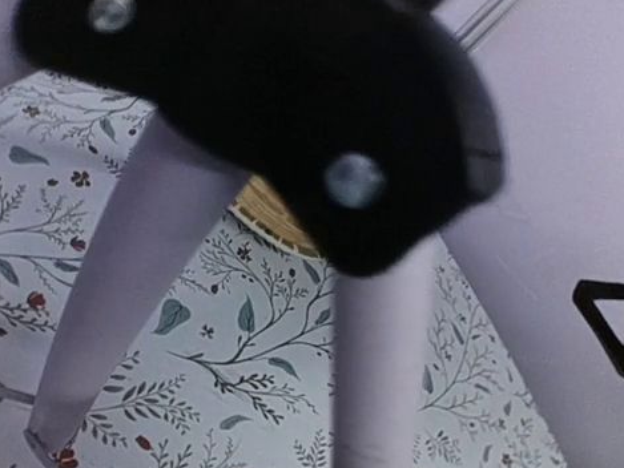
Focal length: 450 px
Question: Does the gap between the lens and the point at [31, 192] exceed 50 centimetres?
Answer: Nope.

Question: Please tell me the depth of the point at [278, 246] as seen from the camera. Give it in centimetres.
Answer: 39.5 centimetres.

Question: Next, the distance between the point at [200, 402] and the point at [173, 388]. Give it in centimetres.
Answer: 1.8 centimetres.

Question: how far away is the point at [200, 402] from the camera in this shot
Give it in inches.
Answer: 10.1 inches.

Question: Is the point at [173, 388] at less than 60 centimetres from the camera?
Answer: Yep.

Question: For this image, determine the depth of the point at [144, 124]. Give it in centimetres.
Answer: 38.8 centimetres.

